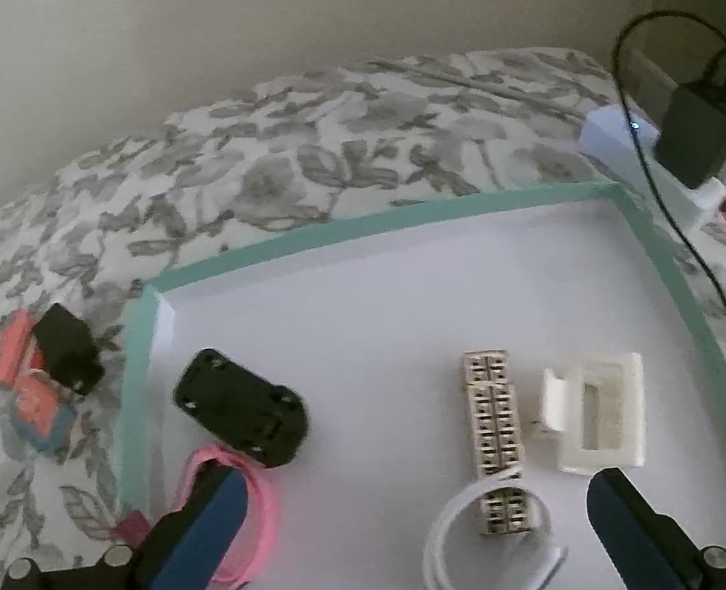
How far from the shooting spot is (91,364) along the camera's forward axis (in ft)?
0.730

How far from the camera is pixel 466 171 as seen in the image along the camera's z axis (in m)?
0.267

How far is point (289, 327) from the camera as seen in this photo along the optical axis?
21.8 cm

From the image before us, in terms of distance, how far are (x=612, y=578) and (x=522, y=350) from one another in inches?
4.61

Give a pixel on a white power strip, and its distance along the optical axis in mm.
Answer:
(611, 139), 239 mm

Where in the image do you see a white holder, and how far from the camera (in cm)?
(596, 412), 14.1 cm

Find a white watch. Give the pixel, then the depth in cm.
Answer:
[492,573], 13.2 cm

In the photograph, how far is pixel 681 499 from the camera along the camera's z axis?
0.417 ft

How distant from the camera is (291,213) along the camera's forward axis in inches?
10.74

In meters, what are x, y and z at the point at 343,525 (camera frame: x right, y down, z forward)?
(-0.010, 0.098, 0.156)

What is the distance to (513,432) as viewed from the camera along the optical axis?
151mm

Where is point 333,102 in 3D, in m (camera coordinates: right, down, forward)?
(-0.031, -0.179, 0.352)

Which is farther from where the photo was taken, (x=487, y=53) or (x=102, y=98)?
(x=102, y=98)

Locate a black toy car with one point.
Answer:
[241, 407]

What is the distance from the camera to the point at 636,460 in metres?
0.119

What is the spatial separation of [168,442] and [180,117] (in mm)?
376

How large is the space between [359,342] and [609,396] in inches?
4.77

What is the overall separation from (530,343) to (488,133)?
0.181 meters

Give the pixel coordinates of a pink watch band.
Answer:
(259, 512)

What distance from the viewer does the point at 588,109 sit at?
29.9cm

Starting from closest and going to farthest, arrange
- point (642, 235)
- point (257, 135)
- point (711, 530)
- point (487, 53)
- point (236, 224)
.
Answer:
point (711, 530), point (642, 235), point (236, 224), point (257, 135), point (487, 53)

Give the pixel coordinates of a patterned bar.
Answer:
[496, 439]

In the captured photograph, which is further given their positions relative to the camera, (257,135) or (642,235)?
(257,135)
